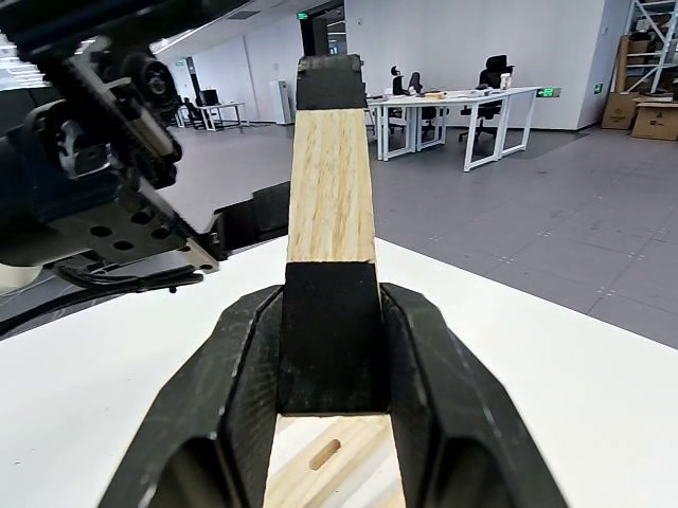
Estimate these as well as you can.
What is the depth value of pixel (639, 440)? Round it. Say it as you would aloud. Twenty-six centimetres.
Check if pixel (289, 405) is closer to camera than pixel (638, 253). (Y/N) Y.
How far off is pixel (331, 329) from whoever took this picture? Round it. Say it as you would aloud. Nine centimetres.
